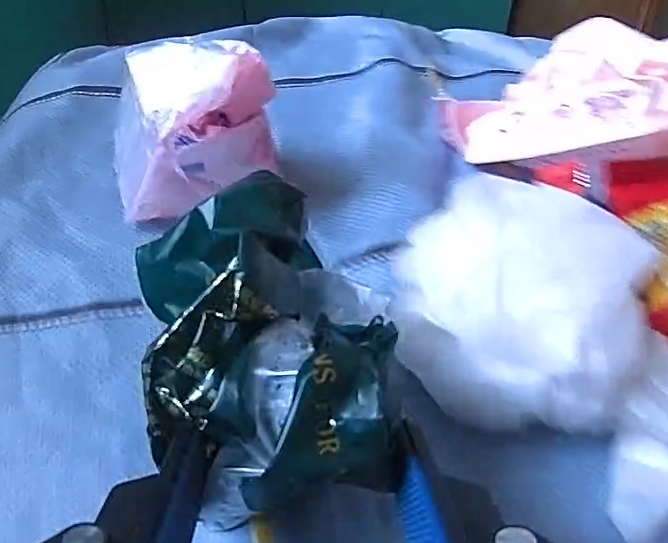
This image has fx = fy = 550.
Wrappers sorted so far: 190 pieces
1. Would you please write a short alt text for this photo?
A gripper reaches for a crumpled dark green wrapper among pink and white bags on blue-grey fabric.
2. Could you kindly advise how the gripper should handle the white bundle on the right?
Close the jaws gently around a loose fold of it, since it looks soft and could slip or tear.
3. Estimate how far from the lens the crumpled dark green foil wrapper @ (334,414) is. Measure in centimeters.
The crumpled dark green foil wrapper @ (334,414) sits about 10.7 cm away.
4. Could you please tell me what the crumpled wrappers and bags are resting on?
They are resting on a light blue-grey fabric surface with dark seams.
5. At what distance from the camera does the point @ (5,370) appear in centimeters?
Roughly 15.8 cm.
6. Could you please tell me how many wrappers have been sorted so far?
So far, 190 pieces have been sorted.
